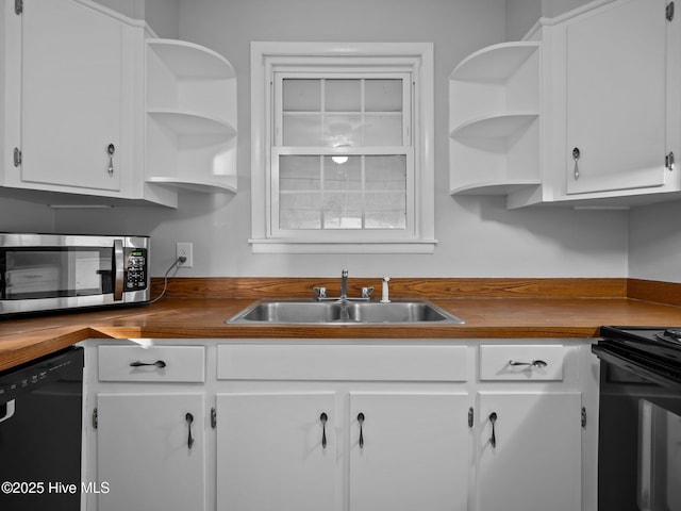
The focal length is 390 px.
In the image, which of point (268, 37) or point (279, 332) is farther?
point (268, 37)

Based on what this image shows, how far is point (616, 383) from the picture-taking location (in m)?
1.22

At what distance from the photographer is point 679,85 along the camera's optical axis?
142cm

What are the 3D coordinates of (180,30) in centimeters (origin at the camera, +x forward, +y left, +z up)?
(204, 83, 117)

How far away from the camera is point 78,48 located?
59.5 inches

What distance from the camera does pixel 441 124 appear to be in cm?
204

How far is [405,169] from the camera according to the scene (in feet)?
6.84

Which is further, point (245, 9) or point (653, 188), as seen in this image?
point (245, 9)

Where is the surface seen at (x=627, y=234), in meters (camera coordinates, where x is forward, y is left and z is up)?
(2.02, -1.48, 0.11)

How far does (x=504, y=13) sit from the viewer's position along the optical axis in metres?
2.05

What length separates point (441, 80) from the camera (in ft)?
6.68

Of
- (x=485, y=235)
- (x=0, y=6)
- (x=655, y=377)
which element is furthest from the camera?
(x=485, y=235)

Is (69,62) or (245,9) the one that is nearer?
(69,62)

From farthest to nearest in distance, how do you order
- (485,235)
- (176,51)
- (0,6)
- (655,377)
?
(485,235), (176,51), (0,6), (655,377)

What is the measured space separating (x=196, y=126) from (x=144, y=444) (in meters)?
1.39

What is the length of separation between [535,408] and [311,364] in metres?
0.78

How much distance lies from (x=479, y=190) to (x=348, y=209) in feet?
2.19

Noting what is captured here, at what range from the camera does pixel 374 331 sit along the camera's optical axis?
134 centimetres

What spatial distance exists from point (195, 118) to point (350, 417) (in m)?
1.44

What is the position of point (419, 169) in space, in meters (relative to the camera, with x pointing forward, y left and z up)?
(2.05, -0.42, 0.45)

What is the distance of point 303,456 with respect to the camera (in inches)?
52.9

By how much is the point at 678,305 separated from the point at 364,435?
4.93 feet

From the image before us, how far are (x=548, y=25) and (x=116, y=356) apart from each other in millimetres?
2155
